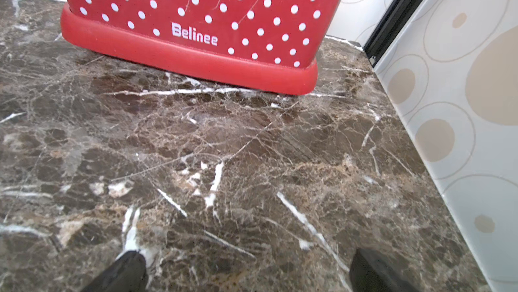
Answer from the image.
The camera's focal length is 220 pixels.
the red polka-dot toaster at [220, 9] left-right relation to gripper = left
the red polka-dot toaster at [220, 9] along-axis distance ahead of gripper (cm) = 15.5
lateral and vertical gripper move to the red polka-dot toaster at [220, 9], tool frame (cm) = 2.7 to the left; 9.2 up
